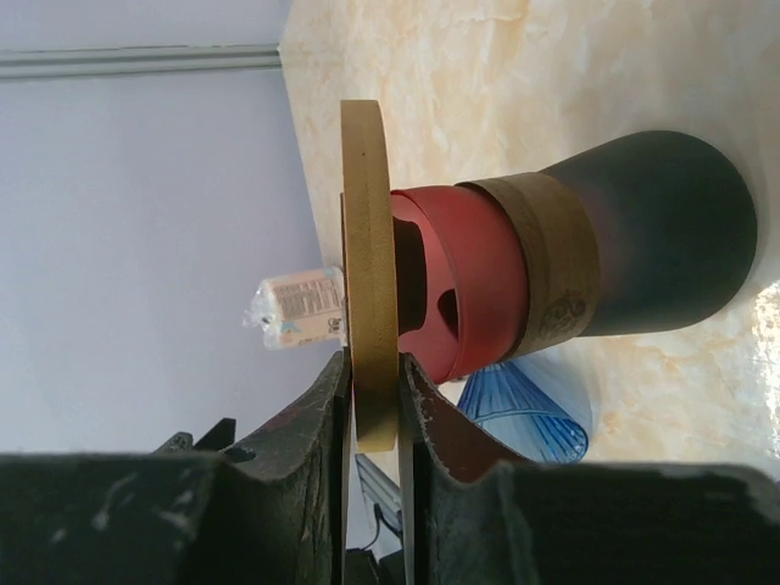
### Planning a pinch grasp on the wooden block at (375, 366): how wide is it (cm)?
1.3 cm.

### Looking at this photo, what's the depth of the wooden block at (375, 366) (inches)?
4.8 in.

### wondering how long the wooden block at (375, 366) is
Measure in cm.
10.1 cm.

